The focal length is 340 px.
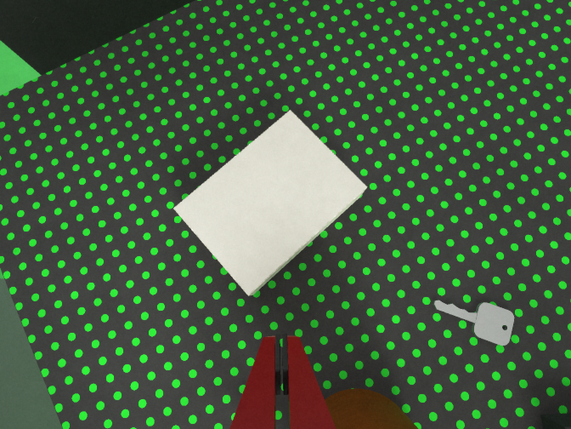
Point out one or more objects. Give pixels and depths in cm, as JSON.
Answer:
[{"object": "box", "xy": [270, 202], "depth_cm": 25.6}, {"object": "key", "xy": [484, 321], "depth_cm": 26.7}]

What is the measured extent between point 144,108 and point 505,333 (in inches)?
14.07

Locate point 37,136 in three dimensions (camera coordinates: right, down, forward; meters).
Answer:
(-0.224, -0.071, 0.308)

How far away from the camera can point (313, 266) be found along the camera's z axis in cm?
28.1

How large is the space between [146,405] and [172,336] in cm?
5.3

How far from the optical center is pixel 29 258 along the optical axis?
0.285 m

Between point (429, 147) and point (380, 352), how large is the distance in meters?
0.178

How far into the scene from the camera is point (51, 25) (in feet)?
1.893

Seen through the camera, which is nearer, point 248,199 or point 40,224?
point 248,199

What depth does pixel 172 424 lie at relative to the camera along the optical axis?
0.258 m

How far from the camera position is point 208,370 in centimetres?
26.5

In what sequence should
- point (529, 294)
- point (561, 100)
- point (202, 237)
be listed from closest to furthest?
point (202, 237)
point (529, 294)
point (561, 100)

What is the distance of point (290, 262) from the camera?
11.10 inches

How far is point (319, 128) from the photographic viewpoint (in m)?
0.306

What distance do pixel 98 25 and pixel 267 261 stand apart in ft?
2.041

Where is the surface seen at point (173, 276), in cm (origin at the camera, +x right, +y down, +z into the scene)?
(-9.2, 5.1, 28.1)

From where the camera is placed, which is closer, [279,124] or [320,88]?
[279,124]

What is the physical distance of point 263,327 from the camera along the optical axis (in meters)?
0.271
